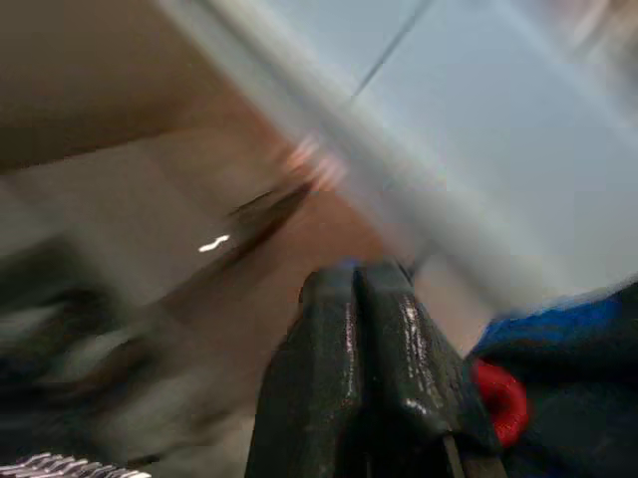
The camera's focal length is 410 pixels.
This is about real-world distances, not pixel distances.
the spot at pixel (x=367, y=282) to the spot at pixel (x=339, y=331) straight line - 16mm
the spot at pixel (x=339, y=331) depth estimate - 65mm
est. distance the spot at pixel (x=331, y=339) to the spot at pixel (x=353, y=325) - 6mm
